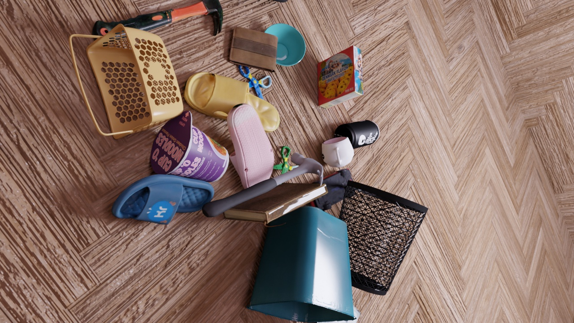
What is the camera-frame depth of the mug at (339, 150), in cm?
115.6
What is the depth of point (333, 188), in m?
1.12
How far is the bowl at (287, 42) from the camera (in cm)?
111.4
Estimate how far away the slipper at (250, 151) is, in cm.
95.0
